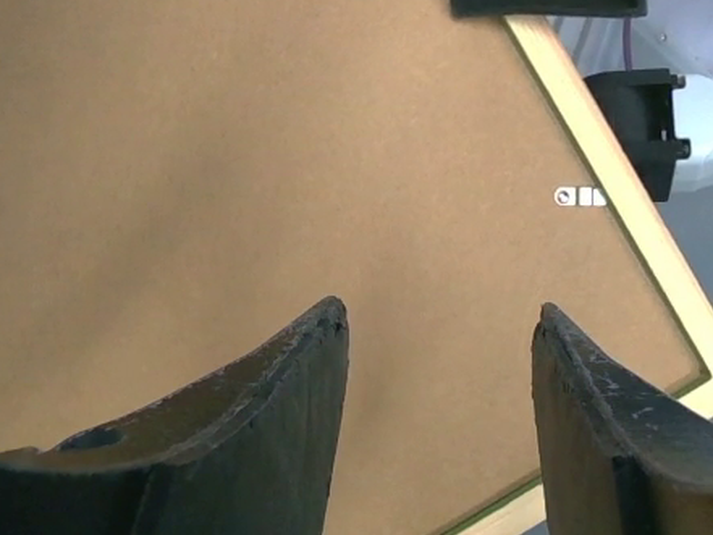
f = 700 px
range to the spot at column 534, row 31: 27.4 cm
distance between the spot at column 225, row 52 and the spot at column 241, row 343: 12.2 cm
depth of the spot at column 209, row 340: 31.2 cm
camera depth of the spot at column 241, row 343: 30.9 cm
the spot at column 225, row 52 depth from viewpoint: 29.9 cm
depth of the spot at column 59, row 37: 31.2 cm
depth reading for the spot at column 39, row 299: 32.5 cm
